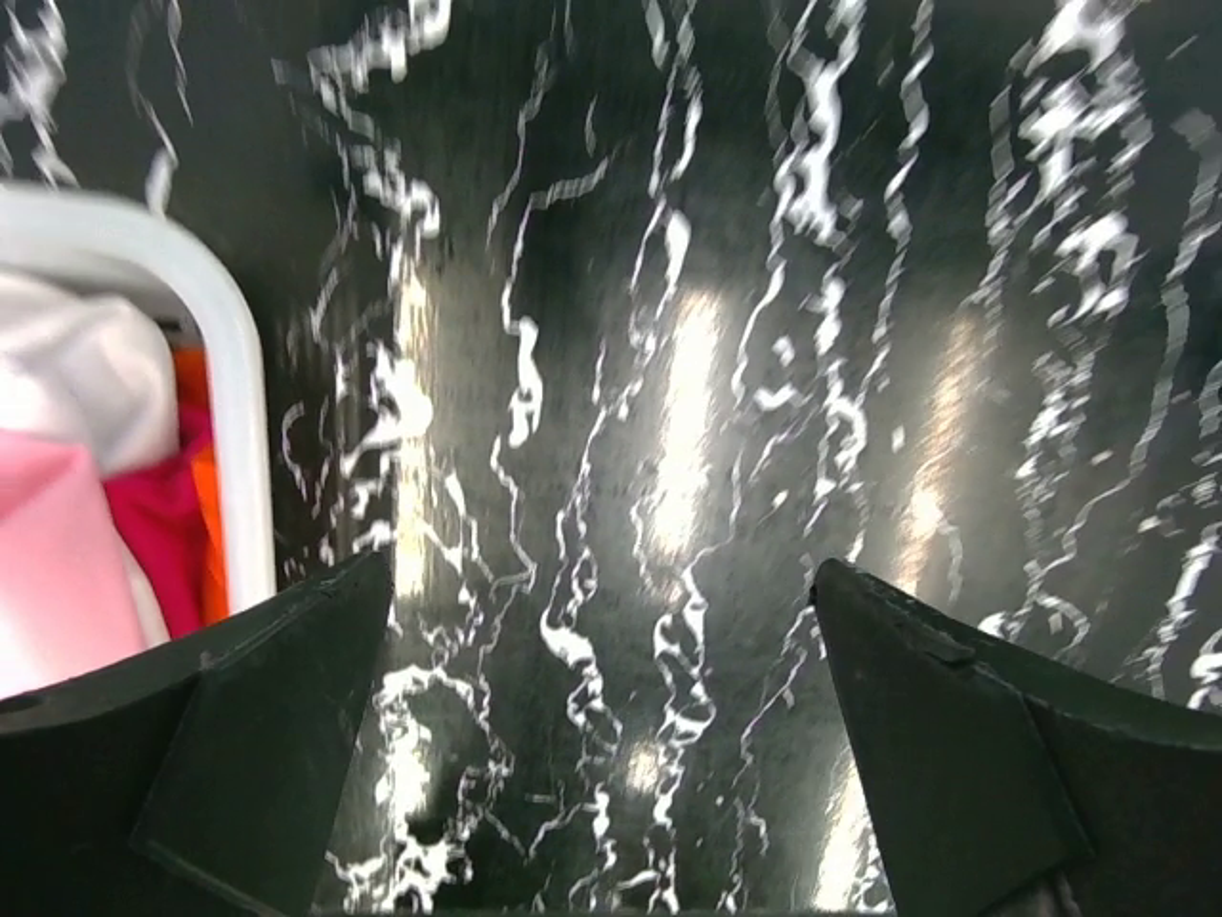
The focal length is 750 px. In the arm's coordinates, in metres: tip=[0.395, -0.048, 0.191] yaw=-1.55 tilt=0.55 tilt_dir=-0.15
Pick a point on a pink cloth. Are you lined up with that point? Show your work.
Pink cloth: pixel (69, 621)
Spot straight below the gripper: (566, 379)
Error right in the image: about -0.143 m
Error up in the image: about -0.042 m
Image right, in the arm's axes = (cos(yaw), sin(yaw)) = (cos(-1.55), sin(-1.55)) = (0.021, -1.000)
Image up, in the arm's axes = (-sin(yaw), cos(yaw)) = (1.000, 0.021)
Move = error right * image right + error up * image up = -0.143 * (0.021, -1.000) + (-0.042) * (1.000, 0.021) = (-0.045, 0.142) m
New position = tip + move = (0.395, -0.048) + (-0.045, 0.142) = (0.350, 0.094) m
Length of the move = sqrt((-0.045)^2 + 0.142^2) = 0.149 m
Lined up (within 0.02 m)? 0.149 >= 0.02, so no
